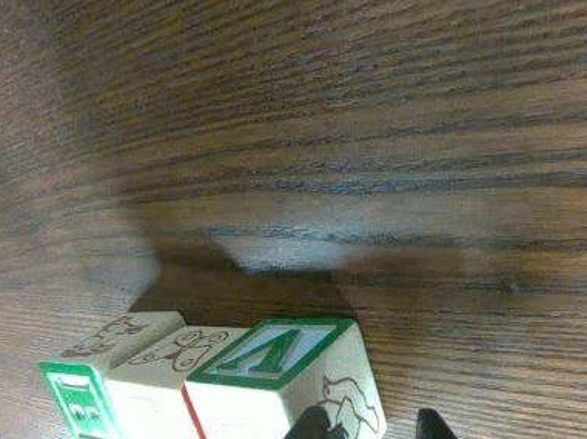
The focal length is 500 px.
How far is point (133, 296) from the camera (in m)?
0.160
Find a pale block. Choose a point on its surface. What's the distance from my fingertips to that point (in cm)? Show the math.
Where the fingertips would meet: pixel (367, 433), depth ≈ 9.5 cm
Pale block: pixel (76, 373), depth ≈ 13.1 cm
Forward = object depth - fingertip depth = 13.1 - 9.5 = 3.6 cm
Right of the fingertips ≈ -7.7 cm
Down from the fingertips ≈ -0.2 cm
Total distance = sqrt(forward^2 + right^2 + down^2) = sqrt(3.6^2 + (-7.7)^2 + (-0.2)^2) = 8.5 cm
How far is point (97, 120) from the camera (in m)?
0.137
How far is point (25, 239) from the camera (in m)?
0.181
